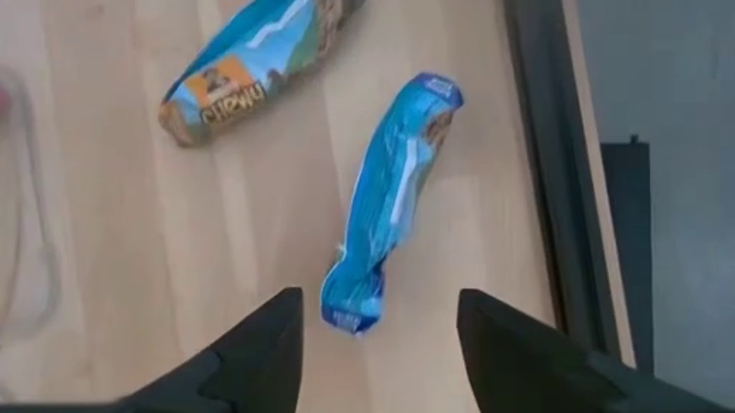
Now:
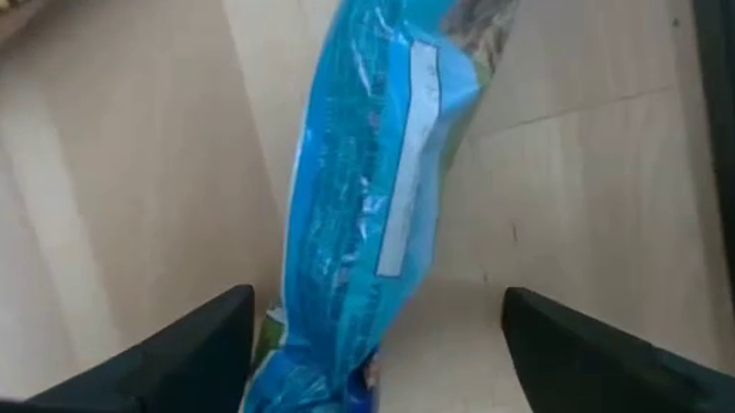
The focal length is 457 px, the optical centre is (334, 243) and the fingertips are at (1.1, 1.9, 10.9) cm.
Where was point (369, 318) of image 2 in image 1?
[384, 240]
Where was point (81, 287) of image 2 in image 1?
[242, 243]
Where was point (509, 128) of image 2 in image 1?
[447, 178]
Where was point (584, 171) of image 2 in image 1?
[479, 204]
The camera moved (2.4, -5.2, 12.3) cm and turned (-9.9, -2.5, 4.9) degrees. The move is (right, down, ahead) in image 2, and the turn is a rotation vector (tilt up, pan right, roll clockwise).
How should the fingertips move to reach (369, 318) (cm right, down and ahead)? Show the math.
Match in image 1: (384, 240)
Lens distortion: small
With the camera's turn undone = (384, 240) rotated by (9.9, 2.5, -4.9) degrees = (401, 155)
Disparity in y = 155 − 318 = -163 px
Pixels from centre = 155 − 243 = -88 px
Depth = (focal length × move down − pixels from centre × move ahead) ÷ disparity = (457 × (-5.2) − (-88) × 12.3) ÷ (-163) = (-2376.4 − (-1082.4)) ÷ (-163) = -1294 ÷ (-163) = 7.9 cm
Right of the camera = (x − centre x) × depth ÷ focal length = (369 − 334) × 7.9 ÷ 457 = 0.6 cm
Down from the camera = (y − centre y) × depth ÷ focal length = (318 − 243) × 7.9 ÷ 457 = 1.3 cm
Offset = (right, down, depth) − fingertips = (0.6, 1.3, 7.9) − (1.1, 1.9, 10.9) = (-0.5, -0.6, -3.0) cm
Between the fingers? maybe
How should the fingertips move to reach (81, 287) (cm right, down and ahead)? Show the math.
Match in image 1: (242, 243)
Lens distortion: small
With the camera's turn undone = (242, 243) rotated by (9.9, 2.5, -4.9) degrees = (258, 171)
Disparity in x = 258 − 81 = 177 px
Pixels from centre = 258 − 334 = -76 px
Depth = (focal length × move right − pixels from centre × move ahead) ÷ disparity = (457 × 2.4 − (-76) × 12.3) ÷ 177 = (1096.8 − (-934.8)) ÷ 177 = 2031.6 ÷ 177 = 11.5 cm
Right of the camera = (x − centre x) × depth ÷ focal length = (81 − 334) × 11.5 ÷ 457 = -6.4 cm
Down from the camera = (y − centre y) × depth ÷ focal length = (287 − 243) × 11.5 ÷ 457 = 1.1 cm
Offset = (right, down, depth) − fingertips = (-6.4, 1.1, 11.5) − (1.1, 1.9, 10.9) = (-7.5, -0.8, 0.6) cm
Between the fingers? no
